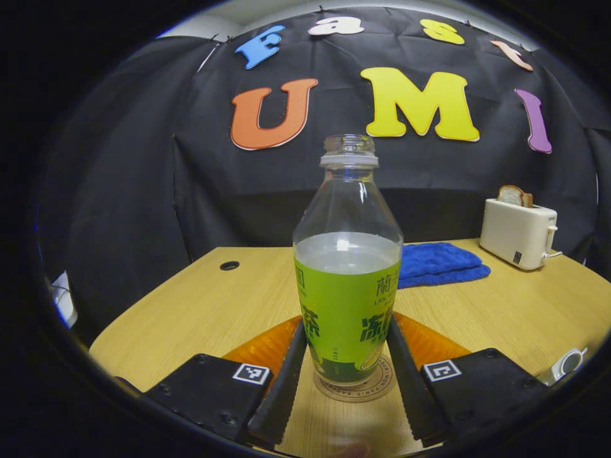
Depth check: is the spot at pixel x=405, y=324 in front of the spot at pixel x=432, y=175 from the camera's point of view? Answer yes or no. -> yes
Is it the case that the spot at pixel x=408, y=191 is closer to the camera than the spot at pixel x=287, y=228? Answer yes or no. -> yes
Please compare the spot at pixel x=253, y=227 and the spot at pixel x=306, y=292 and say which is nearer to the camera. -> the spot at pixel x=306, y=292
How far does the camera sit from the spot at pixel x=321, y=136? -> 18.4 inches
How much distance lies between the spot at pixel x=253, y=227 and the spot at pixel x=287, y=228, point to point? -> 4.2 inches
